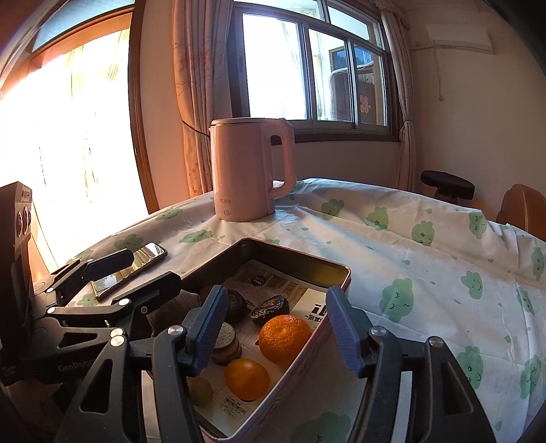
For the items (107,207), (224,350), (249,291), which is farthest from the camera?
(107,207)

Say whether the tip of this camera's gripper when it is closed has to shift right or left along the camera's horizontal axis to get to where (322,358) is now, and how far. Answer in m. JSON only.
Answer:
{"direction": "right", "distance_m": 0.042}

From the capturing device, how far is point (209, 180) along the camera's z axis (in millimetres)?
970

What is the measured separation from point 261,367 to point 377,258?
223mm

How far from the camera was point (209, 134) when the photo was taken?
2.911 feet

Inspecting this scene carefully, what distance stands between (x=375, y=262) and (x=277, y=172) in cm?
109.1

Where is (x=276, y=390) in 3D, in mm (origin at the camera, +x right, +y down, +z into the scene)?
(1, 98, 106)

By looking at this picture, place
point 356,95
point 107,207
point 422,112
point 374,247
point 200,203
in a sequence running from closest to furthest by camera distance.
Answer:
1. point 374,247
2. point 200,203
3. point 107,207
4. point 356,95
5. point 422,112

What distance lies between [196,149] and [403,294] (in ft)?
3.242

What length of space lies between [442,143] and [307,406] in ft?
8.571

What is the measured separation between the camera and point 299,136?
1243mm

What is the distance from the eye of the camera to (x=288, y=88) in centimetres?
119.3

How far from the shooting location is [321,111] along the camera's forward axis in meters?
1.396

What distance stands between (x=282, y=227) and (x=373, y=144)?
1.730 m

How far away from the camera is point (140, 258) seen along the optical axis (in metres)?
0.319

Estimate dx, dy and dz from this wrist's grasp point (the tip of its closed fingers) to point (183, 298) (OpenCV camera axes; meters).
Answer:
(-0.078, 0.017, 0.030)

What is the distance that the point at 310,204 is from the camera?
438 mm

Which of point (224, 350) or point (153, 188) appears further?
point (153, 188)

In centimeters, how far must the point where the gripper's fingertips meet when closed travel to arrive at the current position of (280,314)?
7.2

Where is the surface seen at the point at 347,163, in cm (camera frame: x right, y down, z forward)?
(58.3, -57.6, 155.2)

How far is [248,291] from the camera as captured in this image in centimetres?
25.1

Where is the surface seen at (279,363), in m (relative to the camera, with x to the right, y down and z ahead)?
(0.004, 0.101, 0.142)

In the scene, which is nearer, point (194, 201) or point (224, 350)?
point (224, 350)

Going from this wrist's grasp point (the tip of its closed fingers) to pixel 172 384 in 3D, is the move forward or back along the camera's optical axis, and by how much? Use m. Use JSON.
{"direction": "back", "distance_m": 0.085}

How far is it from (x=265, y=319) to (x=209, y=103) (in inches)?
38.78

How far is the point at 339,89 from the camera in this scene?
4.605 ft
